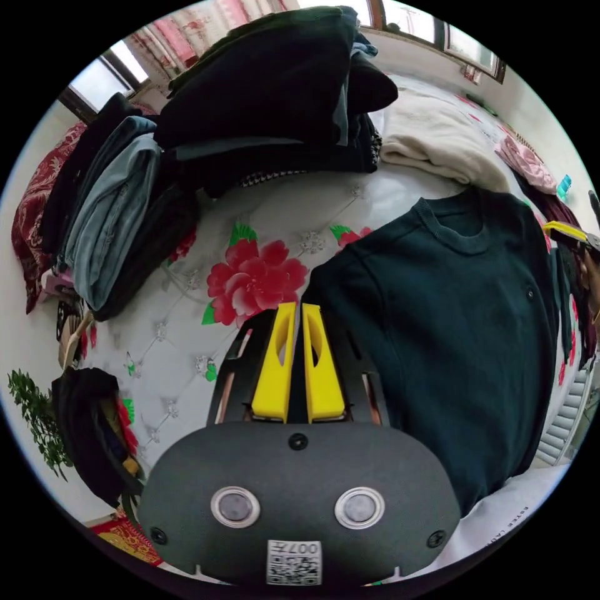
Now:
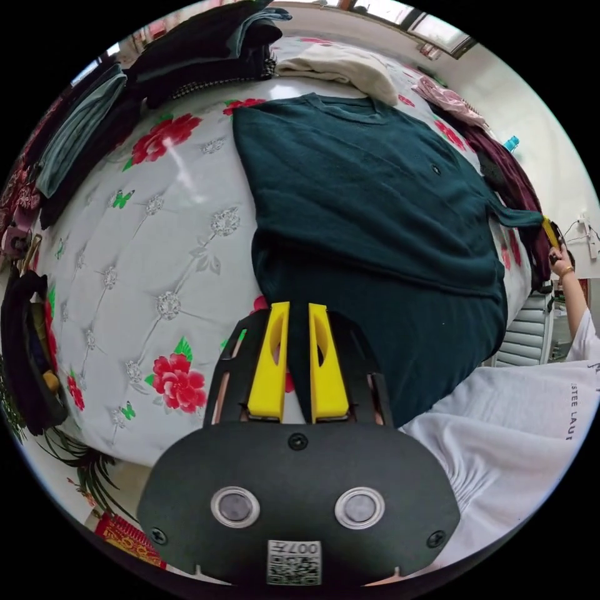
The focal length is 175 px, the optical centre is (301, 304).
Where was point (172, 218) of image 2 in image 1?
hidden
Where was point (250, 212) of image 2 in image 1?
hidden
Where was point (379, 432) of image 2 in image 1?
on the gripper
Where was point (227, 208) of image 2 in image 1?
hidden
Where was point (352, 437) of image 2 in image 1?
on the gripper
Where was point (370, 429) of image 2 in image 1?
on the gripper
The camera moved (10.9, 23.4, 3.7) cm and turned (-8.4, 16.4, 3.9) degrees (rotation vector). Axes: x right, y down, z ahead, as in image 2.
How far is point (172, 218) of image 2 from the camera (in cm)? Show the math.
Same point in image 1: hidden, so can't triangulate
Estimated depth ≈ 15.9 cm
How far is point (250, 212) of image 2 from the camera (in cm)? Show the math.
Same point in image 1: hidden, so can't triangulate
Estimated depth ≈ 17.2 cm
